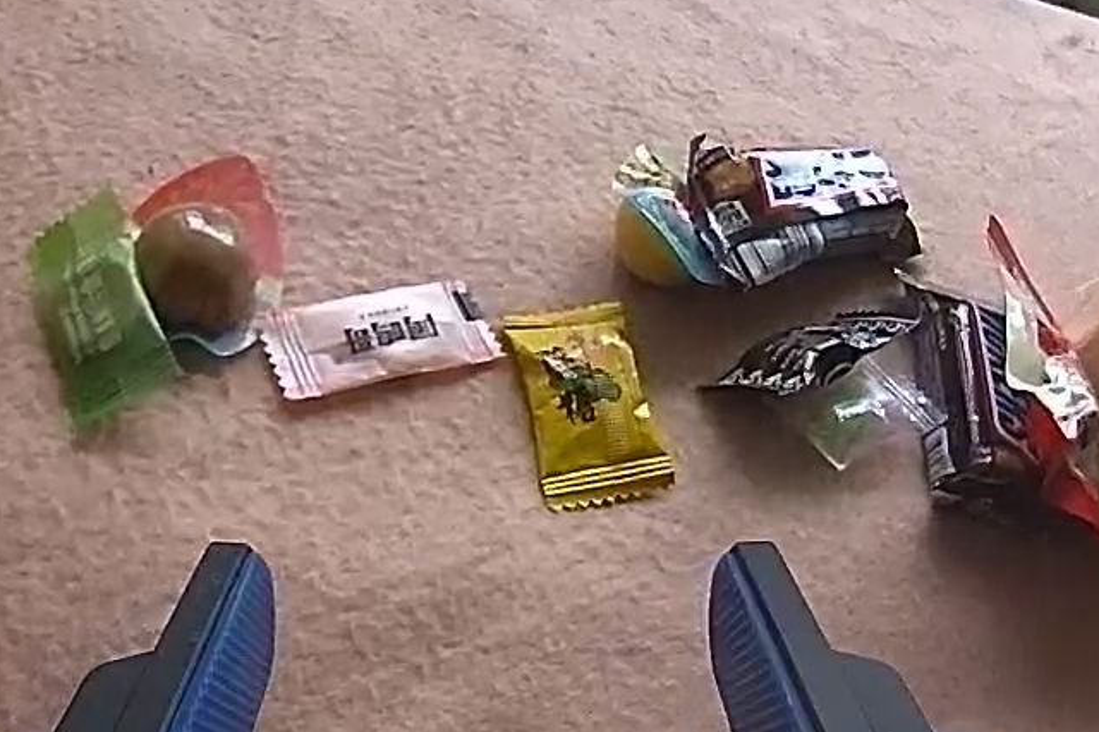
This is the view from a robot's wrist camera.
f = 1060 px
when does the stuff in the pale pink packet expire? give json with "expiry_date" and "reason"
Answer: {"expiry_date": null, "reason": "can't tell, no readable date shows on the packet in this photo"}
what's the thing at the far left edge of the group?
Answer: a green see-through wrapper
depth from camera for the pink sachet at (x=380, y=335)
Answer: 21.5 centimetres, roughly.
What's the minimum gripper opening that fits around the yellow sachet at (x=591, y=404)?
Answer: I'd estimate 2.6 centimetres.
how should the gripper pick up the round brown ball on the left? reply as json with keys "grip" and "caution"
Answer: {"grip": "close gently around both sides of the ball", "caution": "it's round and could roll or slip, and wrappers are right up against it"}
